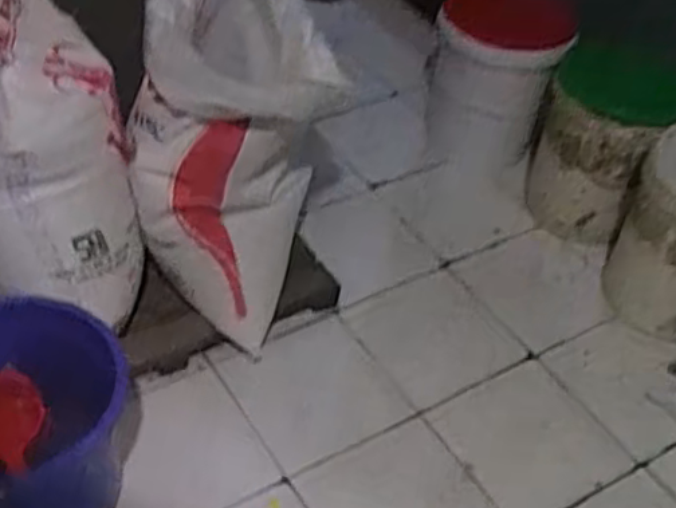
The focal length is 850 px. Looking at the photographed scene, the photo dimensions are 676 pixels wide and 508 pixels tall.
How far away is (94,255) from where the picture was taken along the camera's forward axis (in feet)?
4.751

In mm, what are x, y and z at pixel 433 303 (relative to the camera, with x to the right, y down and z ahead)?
(196, 104, 1769)

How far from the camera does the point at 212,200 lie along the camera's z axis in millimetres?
1480

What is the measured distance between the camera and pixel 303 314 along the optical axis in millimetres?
1743

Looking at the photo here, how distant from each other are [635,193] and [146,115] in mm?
973

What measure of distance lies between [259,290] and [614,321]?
0.714m

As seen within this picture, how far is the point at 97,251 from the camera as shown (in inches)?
56.80

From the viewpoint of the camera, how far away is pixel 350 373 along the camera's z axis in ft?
5.477

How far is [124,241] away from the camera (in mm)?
1493

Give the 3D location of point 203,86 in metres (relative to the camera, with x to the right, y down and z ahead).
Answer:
(-0.216, -0.265, 1.364)

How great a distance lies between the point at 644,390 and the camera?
1629 mm

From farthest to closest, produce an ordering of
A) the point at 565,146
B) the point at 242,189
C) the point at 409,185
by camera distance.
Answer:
the point at 409,185 → the point at 565,146 → the point at 242,189

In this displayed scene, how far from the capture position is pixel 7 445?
1.311 meters

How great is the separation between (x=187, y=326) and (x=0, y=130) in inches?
21.42

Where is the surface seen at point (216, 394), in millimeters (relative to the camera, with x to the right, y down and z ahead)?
(-239, 277, 1640)

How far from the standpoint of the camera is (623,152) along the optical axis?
5.682 ft

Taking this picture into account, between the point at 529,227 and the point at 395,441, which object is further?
the point at 529,227

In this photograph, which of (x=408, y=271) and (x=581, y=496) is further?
(x=408, y=271)

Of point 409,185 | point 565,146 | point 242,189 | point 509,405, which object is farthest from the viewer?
point 409,185

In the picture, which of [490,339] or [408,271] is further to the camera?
[408,271]

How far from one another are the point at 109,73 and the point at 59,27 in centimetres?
10.7

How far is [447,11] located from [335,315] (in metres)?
0.726

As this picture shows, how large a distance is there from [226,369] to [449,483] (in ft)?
1.578
